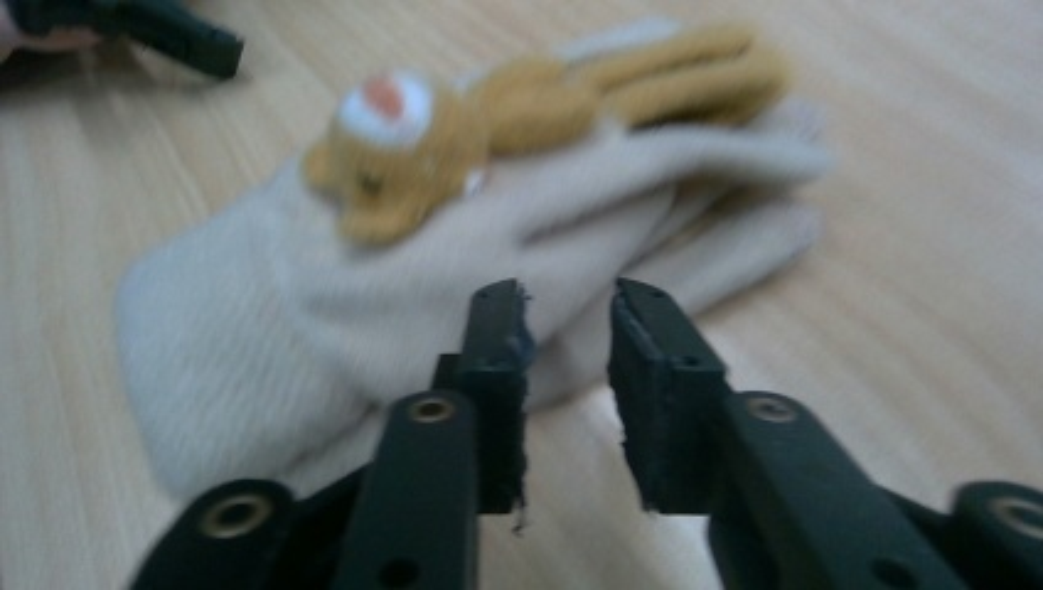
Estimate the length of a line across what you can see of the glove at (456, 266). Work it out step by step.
True size ~ 19.4 cm
Edges: (130, 390), (813, 132)
Size in pixels = sqrt((813 - 130)**2 + (390 - 132)**2) = 730 px
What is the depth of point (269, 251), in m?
0.132
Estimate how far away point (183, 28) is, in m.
0.217
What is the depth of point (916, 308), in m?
0.141
